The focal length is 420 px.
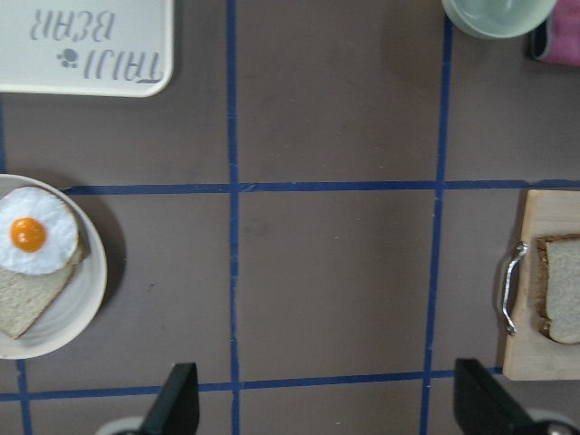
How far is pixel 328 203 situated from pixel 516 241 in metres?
0.234

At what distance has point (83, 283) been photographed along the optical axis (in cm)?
46.7

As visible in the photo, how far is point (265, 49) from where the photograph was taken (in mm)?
450

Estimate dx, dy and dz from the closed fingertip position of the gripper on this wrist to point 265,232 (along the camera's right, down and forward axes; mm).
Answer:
(-42, -41, 321)

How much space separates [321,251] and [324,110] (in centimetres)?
16.0

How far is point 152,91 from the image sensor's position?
1.442 ft

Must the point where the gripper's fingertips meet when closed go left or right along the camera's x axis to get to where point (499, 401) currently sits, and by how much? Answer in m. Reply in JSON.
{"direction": "right", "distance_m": 0.045}

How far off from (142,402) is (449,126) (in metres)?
0.482

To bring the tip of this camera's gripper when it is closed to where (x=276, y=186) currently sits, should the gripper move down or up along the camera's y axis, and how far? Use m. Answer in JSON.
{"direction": "up", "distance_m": 0.093}

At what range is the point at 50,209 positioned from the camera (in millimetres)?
433

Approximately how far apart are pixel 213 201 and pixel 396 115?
8.91 inches

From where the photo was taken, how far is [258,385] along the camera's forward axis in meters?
0.510

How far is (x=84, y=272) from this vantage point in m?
0.467

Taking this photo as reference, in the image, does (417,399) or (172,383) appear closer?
(172,383)

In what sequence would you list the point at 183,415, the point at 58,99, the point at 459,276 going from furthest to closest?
the point at 459,276 → the point at 58,99 → the point at 183,415

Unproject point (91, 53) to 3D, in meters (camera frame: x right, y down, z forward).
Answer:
(-0.208, -0.169, 0.435)

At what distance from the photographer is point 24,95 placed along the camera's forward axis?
0.437 m

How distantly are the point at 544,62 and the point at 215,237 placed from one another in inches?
16.65

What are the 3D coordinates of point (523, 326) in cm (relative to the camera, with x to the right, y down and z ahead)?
(28.2, 13.3, 51.2)

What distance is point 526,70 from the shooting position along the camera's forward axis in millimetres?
476

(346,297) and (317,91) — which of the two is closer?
(317,91)

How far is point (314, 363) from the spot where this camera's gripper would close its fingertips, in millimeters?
371

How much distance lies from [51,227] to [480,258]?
48.3cm

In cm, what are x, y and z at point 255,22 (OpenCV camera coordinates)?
(-3.9, -20.6, 44.5)

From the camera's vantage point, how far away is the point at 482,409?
123mm

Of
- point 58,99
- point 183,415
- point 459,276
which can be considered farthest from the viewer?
point 459,276

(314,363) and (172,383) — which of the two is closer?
(172,383)
